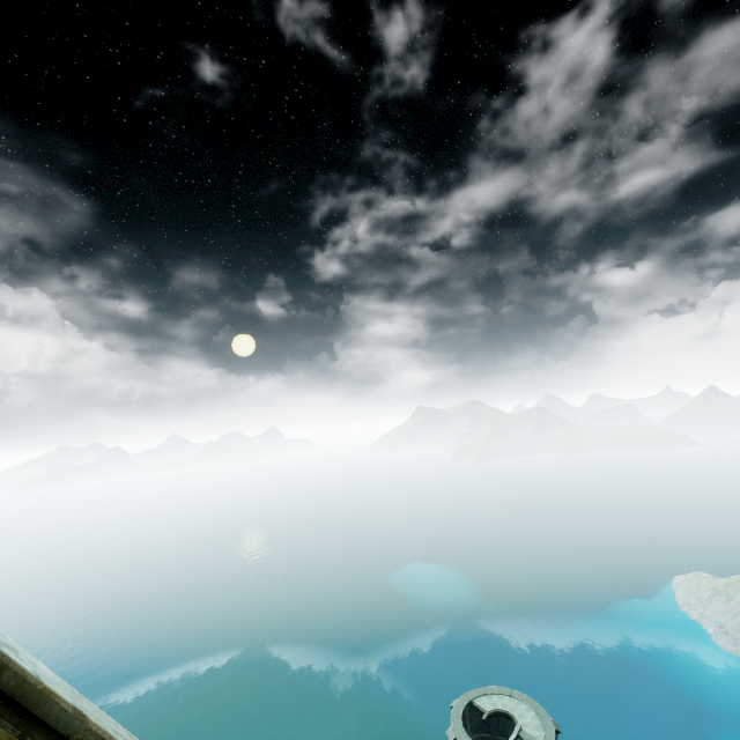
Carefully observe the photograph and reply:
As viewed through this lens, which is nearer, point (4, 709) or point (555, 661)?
point (4, 709)

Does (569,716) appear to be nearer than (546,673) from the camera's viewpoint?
Yes

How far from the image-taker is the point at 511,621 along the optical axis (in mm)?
73625

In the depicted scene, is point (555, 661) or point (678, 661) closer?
point (678, 661)

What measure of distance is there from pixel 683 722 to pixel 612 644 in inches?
559

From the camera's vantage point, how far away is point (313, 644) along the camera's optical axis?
79.6 metres

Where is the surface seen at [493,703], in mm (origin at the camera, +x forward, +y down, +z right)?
(27594, 24877, 9184)

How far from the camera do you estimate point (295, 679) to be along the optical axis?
2699 inches

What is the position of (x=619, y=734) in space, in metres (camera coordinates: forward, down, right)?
(48.69, 48.00, 32.79)

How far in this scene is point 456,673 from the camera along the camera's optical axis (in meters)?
66.4

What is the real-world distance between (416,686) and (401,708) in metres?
5.38

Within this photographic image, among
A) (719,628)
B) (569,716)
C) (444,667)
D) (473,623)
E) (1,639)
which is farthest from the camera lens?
(473,623)

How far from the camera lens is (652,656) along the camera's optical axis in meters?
57.8

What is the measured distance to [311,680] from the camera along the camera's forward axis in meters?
68.1

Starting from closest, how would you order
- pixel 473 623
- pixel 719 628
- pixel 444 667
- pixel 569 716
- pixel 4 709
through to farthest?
pixel 4 709 → pixel 569 716 → pixel 719 628 → pixel 444 667 → pixel 473 623

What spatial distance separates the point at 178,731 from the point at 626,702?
227 ft

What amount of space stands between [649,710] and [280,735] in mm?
52970

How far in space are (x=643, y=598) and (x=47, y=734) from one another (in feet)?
316

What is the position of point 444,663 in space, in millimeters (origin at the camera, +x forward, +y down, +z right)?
(69250, 54859, 13958)

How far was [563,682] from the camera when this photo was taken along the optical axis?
2317 inches

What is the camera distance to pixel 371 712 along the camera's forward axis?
199ft

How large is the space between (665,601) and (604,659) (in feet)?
58.8

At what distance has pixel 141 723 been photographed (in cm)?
6056
